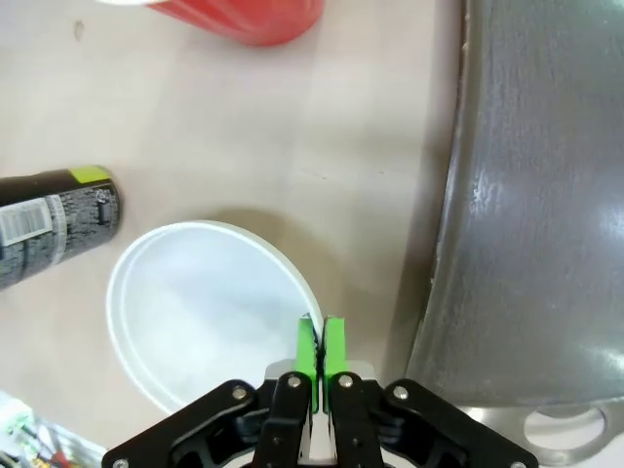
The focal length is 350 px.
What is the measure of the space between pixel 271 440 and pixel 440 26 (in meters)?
0.193

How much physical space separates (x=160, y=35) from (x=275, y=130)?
94 millimetres

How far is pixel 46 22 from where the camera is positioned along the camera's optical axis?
17.1 centimetres

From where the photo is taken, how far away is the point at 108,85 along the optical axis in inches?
7.01

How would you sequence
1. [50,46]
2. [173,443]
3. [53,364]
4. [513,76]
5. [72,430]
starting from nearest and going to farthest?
[173,443]
[513,76]
[50,46]
[53,364]
[72,430]

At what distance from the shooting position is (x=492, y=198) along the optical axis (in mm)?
168

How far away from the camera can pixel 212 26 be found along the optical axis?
0.113 metres

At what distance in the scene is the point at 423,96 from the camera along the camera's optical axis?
0.536ft

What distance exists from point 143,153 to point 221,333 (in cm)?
11.2

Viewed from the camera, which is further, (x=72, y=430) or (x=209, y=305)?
(x=72, y=430)

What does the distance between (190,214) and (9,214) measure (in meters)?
0.102

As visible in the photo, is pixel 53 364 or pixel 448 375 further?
pixel 53 364

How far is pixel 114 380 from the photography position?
0.753 ft

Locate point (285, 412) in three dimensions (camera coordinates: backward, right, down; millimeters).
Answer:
(-86, -7, 45)

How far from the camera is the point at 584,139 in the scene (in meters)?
0.152

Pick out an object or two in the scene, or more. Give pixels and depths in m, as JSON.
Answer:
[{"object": "small round white bowl", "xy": [194, 313], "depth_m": 0.173}, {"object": "tan tabletop", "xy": [244, 128], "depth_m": 0.177}, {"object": "slim dark soda can", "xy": [58, 219], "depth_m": 0.136}, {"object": "red plastic cup", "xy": [244, 16], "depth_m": 0.104}]

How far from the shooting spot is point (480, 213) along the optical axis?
17.0cm

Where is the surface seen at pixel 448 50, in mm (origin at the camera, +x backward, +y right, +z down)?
(-156, 70, -99)
